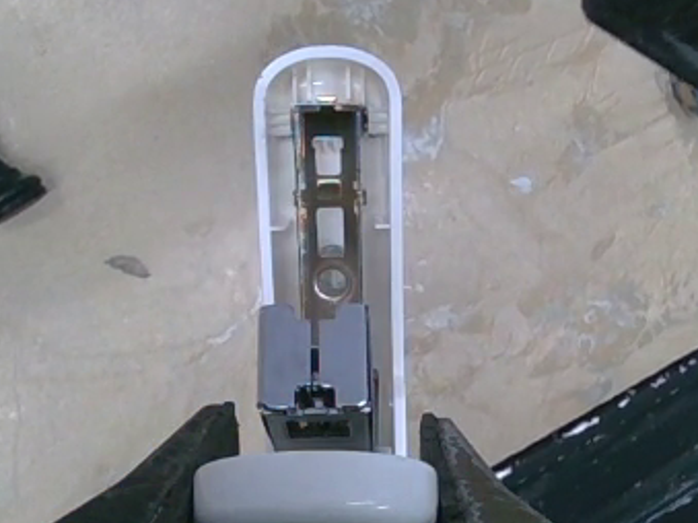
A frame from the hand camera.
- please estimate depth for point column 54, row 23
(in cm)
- 26.6 centimeters.
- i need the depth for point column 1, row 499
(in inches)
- 11.5 inches.
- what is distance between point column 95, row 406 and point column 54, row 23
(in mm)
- 123 millimeters.
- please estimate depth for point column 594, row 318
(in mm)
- 368 millimeters.
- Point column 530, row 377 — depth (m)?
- 0.362 meters.
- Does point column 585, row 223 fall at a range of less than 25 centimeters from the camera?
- Nope.
